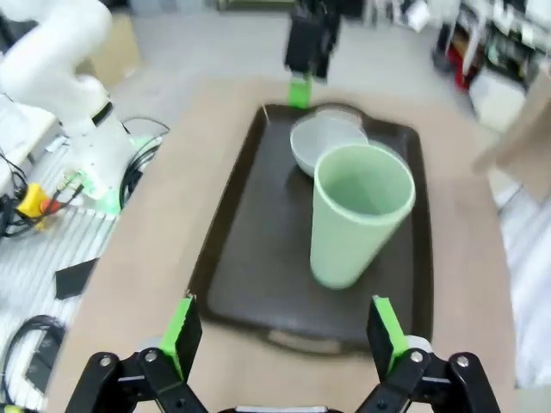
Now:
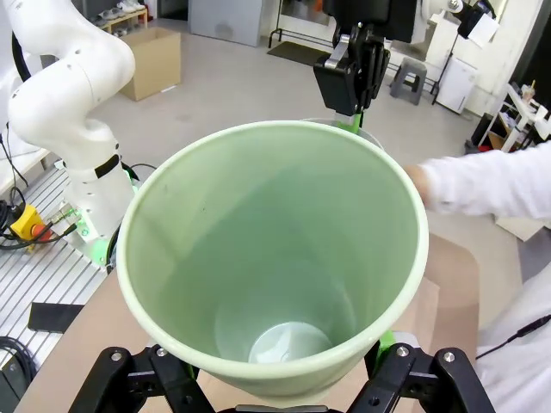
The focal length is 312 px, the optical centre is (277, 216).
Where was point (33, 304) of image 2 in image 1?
[57, 273]
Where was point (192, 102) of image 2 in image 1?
[157, 77]
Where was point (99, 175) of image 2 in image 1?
[97, 124]
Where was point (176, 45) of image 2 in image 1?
[129, 27]
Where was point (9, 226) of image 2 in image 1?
[17, 210]
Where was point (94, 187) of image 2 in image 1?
[94, 137]
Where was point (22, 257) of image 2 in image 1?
[36, 237]
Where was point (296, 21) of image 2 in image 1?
out of view
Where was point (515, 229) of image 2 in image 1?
[498, 124]
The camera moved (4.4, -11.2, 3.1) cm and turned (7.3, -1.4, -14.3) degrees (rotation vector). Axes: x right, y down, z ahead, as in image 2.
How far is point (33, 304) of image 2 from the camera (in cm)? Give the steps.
In image 1: (57, 273)
Lens distortion: too large to triangulate
Estimated depth ~ 48.0 cm
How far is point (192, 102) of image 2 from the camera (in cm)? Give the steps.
In image 1: (157, 77)
Lens distortion: too large to triangulate
Estimated depth ~ 235.7 cm
